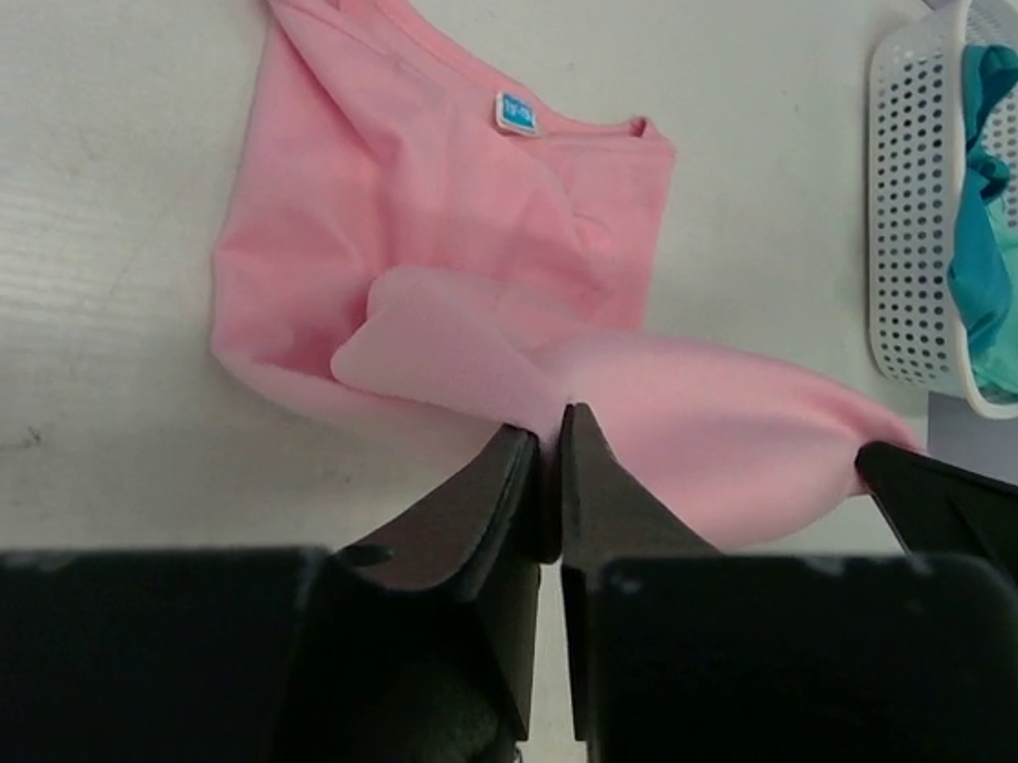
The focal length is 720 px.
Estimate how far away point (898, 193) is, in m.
0.573
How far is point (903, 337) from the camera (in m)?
0.572
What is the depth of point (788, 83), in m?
0.529
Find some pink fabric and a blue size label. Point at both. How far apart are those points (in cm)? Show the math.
Pink fabric: pixel (422, 255), depth ≈ 31.0 cm
Blue size label: pixel (515, 112), depth ≈ 34.7 cm
Offset in the image plane ≈ 8.2 cm
Depth offset = 34.7 - 31.0 = 3.7 cm
Straight-line distance = √(offset in the image plane² + depth offset²) = √(8.2² + 3.7²) = 9.0 cm
